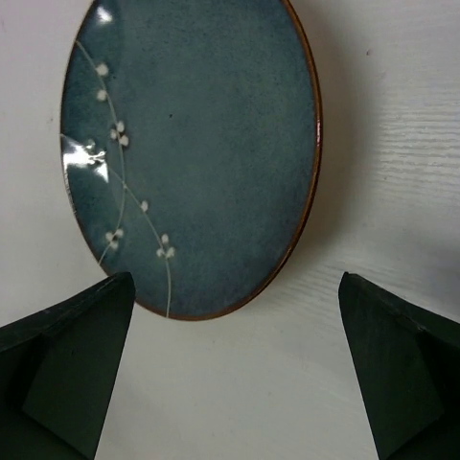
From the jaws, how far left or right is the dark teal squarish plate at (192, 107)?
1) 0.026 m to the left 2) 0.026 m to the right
1
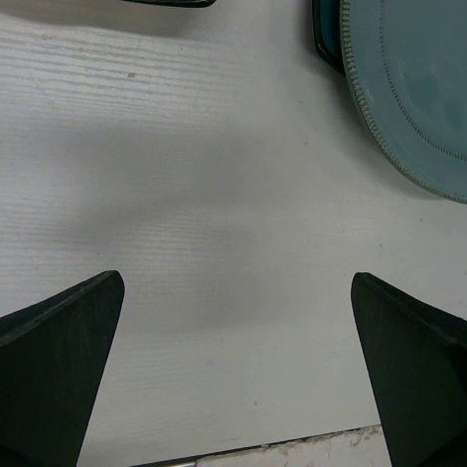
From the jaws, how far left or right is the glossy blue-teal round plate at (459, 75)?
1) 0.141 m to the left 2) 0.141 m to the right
2
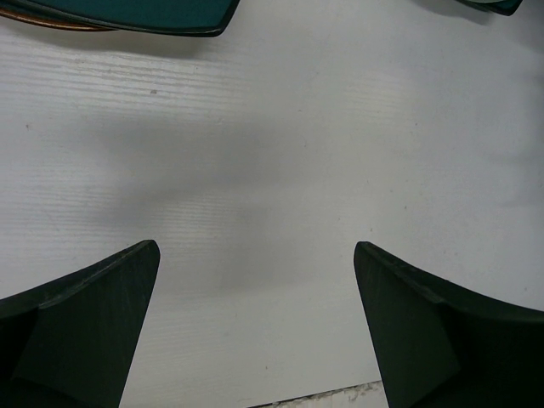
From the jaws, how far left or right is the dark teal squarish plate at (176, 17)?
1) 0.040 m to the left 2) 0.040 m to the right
1
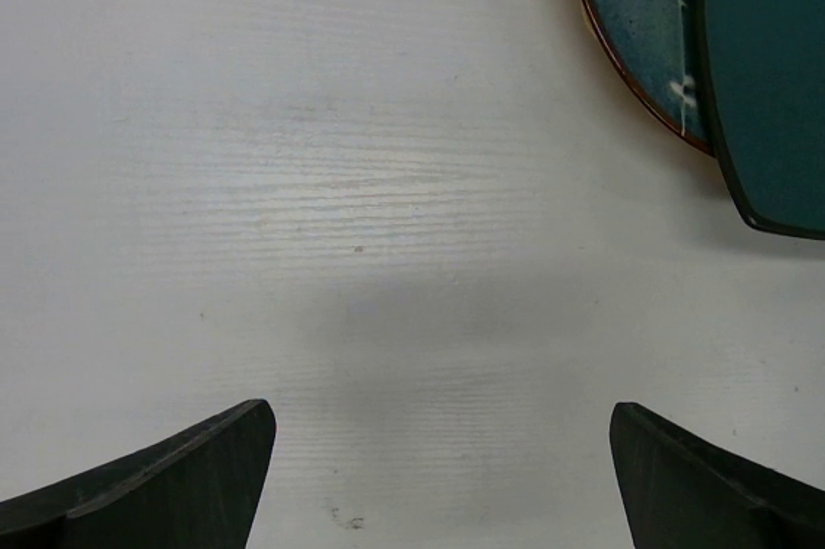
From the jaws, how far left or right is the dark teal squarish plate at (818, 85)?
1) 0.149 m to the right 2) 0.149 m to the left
1
